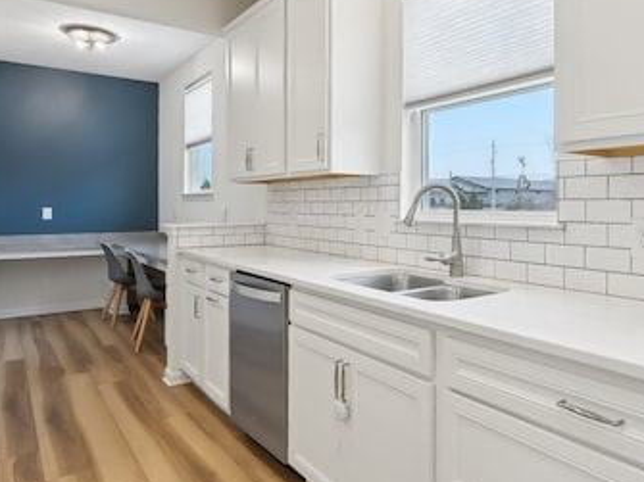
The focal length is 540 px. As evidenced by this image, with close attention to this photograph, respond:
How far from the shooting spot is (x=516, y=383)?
128 centimetres

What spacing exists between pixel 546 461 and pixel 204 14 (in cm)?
348

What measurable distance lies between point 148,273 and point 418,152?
355 cm

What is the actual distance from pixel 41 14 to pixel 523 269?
13.7ft

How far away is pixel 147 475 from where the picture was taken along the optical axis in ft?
8.43

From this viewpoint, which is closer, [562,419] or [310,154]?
[562,419]

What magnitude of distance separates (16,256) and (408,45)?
4.07m

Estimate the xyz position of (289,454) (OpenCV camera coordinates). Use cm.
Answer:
(-12, 89, 238)

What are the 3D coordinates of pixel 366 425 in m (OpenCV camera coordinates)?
(0.16, 0.62, 1.86)

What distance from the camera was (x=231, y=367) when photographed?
283 centimetres

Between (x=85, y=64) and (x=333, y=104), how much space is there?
4.21 metres

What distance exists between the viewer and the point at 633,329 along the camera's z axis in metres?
1.24

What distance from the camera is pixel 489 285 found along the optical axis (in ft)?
6.54

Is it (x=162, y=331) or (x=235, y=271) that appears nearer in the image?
(x=235, y=271)

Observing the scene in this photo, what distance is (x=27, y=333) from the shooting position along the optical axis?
5264 millimetres

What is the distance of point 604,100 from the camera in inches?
52.5

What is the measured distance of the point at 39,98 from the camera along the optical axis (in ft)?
19.4

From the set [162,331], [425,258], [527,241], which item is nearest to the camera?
[527,241]

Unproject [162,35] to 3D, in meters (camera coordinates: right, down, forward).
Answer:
(-1.35, -1.80, 4.74)

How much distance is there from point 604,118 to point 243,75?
252 cm

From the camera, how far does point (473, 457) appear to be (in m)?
1.42

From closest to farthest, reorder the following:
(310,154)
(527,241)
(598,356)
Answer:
(598,356) < (527,241) < (310,154)

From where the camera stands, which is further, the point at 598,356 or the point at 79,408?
the point at 79,408
